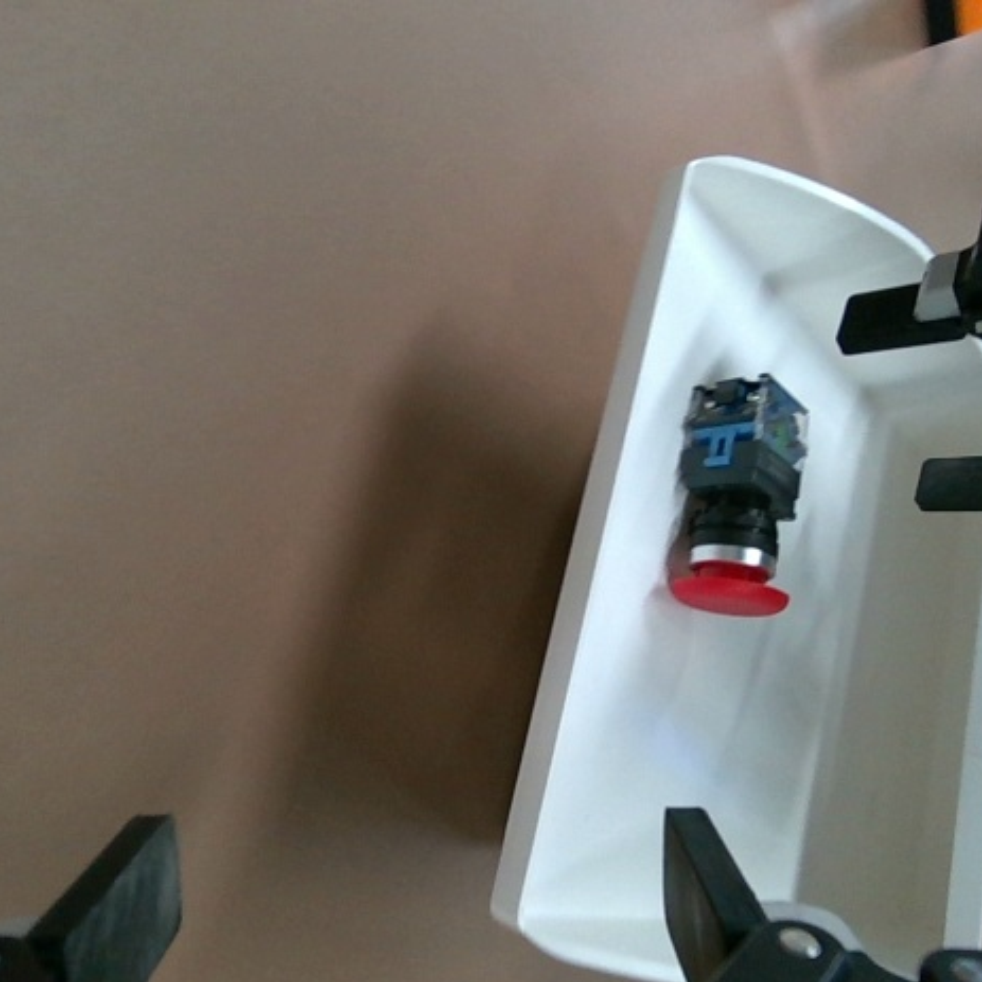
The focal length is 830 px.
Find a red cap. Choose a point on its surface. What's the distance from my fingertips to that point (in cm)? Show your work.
Where the fingertips would meet: at (425, 829), depth ≈ 16.4 cm
Red cap: at (728, 588), depth ≈ 28.9 cm
Ahead = object depth − fingertip depth = 28.9 − 16.4 = 12.5 cm
Right of the fingertips ≈ 9.9 cm
Down from the fingertips ≈ -3.8 cm
Straight-line distance = √(ahead² + right² + down²) = √(12.5² + 9.9² + (-3.8)²) = 16.4 cm
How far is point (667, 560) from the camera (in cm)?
30.0
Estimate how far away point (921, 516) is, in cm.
38.4
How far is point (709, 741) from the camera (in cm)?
32.0
